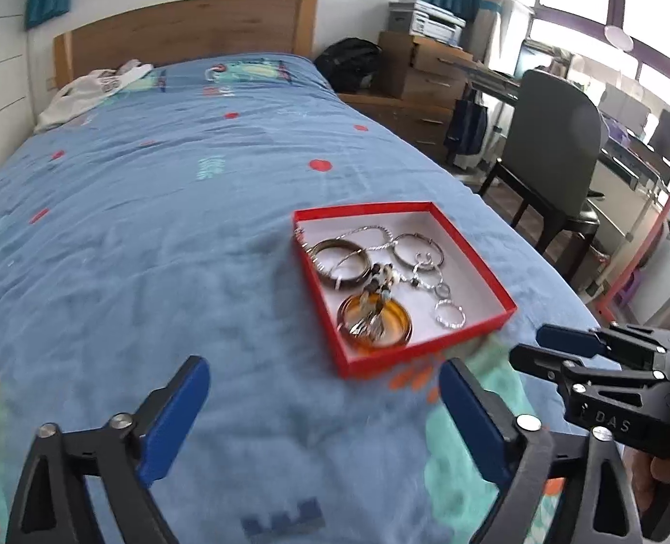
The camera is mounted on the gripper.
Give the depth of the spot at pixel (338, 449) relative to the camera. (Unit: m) 0.205 m
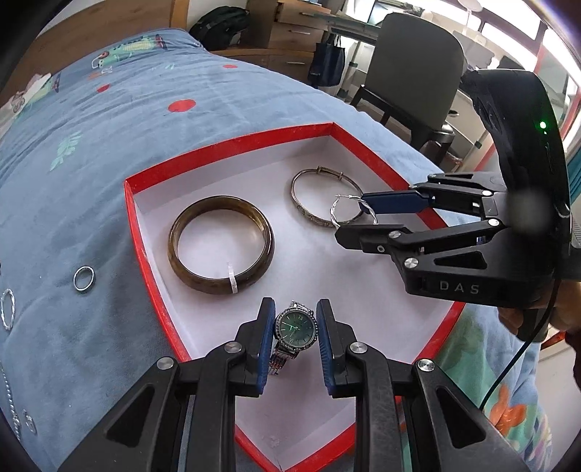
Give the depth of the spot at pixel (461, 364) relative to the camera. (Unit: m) 0.125 m
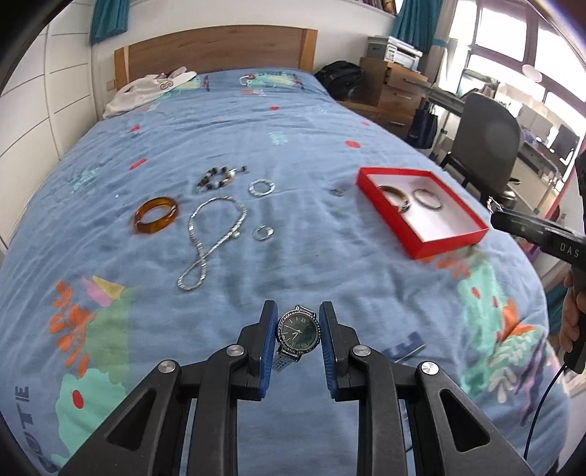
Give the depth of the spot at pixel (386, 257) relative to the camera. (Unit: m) 0.288 m
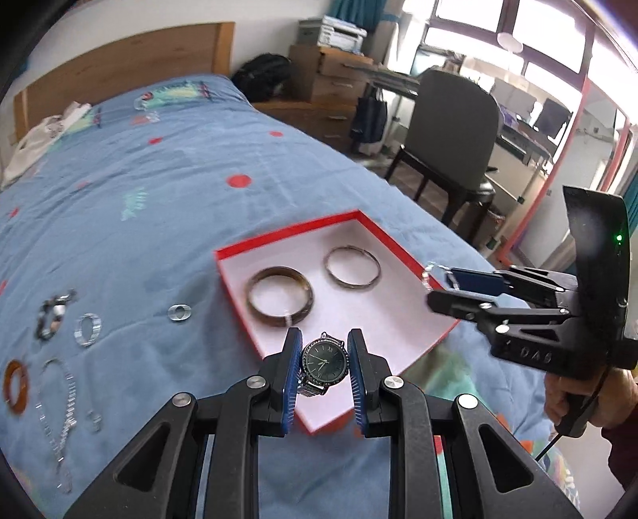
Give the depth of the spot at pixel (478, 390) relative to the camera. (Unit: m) 0.217 m
